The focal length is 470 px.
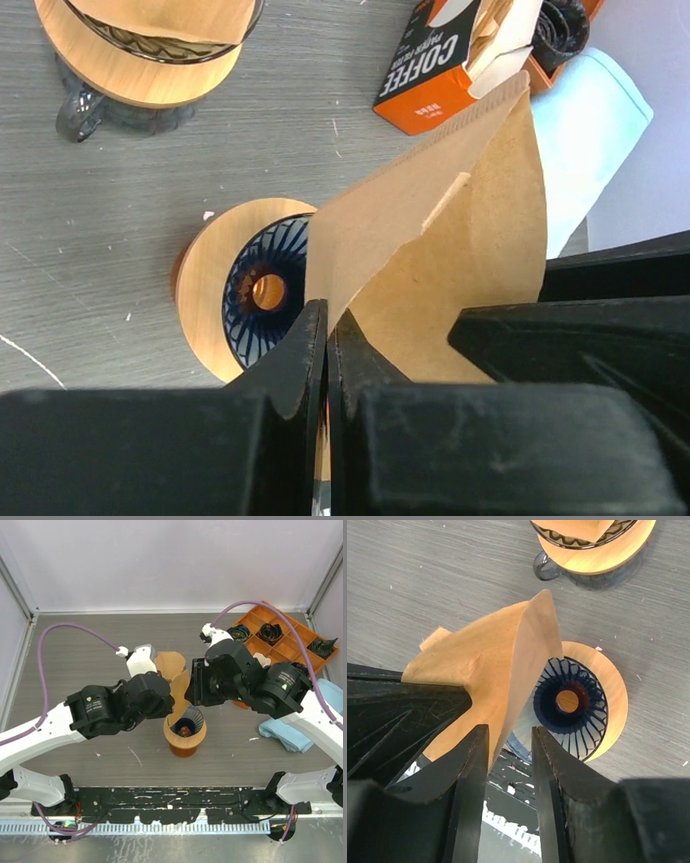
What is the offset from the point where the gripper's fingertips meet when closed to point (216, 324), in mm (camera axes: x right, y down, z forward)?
(-67, 20, 118)

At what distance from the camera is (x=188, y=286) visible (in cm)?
25.9

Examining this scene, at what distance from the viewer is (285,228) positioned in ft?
0.807

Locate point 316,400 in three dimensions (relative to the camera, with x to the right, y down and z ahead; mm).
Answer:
(-5, 26, 83)

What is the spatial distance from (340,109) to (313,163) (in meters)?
0.064

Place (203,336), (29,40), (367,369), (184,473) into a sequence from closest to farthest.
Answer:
1. (184,473)
2. (367,369)
3. (203,336)
4. (29,40)

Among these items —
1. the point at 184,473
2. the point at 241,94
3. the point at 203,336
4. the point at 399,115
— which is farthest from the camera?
the point at 399,115

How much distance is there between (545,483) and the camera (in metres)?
0.031

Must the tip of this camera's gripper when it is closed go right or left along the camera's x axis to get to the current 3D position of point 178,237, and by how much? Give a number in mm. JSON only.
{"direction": "left", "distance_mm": 134}

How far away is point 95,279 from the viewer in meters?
0.359

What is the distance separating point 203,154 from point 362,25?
0.707 feet

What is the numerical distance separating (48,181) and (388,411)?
38.9 centimetres

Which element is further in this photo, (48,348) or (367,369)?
(48,348)

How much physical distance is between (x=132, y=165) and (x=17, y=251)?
106mm

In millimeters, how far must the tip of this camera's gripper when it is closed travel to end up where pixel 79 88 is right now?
244

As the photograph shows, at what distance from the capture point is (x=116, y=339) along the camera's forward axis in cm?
36.7

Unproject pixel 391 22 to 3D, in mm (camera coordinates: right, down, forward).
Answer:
(48, -248, 489)

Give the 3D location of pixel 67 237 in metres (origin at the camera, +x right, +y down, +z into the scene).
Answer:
(-0.213, -0.016, 0.350)

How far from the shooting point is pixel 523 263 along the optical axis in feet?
0.452

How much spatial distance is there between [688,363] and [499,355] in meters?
0.045

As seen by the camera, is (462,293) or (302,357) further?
(462,293)

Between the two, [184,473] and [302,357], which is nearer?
[184,473]

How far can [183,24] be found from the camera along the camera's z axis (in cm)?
21.9

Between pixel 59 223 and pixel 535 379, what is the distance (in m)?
0.352

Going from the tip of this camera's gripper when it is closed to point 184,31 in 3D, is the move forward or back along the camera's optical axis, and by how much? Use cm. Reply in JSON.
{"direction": "forward", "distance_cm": 7.1}

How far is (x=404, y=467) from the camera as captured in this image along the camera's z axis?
3.1 cm

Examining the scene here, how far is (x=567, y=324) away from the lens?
113 millimetres
